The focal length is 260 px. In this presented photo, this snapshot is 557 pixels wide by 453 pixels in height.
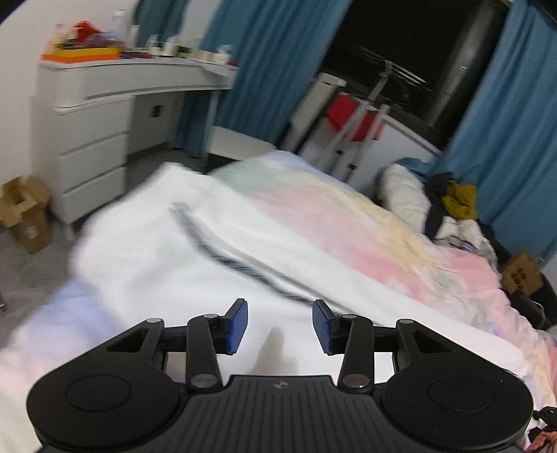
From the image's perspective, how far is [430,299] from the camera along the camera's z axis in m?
0.569

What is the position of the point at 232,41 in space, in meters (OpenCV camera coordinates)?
(-0.397, -1.546, 1.543)

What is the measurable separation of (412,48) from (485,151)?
935 millimetres

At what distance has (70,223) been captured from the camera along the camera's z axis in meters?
0.929

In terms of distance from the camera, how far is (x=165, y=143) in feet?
6.227

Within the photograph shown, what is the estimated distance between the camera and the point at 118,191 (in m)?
1.173

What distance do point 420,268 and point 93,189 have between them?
137.6cm

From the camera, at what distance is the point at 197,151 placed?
1.973m

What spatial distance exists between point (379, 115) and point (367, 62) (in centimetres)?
64.5

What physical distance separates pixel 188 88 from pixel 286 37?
822mm

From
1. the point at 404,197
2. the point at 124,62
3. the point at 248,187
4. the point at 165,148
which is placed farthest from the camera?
the point at 165,148

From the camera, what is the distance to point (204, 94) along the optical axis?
5.626 feet

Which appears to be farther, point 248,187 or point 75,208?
point 75,208

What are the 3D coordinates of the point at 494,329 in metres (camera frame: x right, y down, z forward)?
(0.674, 0.276, 0.596)

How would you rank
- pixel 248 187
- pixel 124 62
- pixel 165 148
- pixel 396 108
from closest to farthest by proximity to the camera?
pixel 248 187 < pixel 124 62 < pixel 396 108 < pixel 165 148

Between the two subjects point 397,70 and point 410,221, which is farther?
point 397,70

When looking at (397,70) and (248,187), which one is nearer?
(248,187)

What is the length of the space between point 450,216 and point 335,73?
52.85 inches

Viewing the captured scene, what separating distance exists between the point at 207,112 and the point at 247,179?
1.578 m

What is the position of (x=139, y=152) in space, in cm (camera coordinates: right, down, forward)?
(-108.5, -68.0, 166.2)

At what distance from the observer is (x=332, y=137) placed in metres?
1.701

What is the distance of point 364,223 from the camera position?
0.660 m

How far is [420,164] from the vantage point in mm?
1467
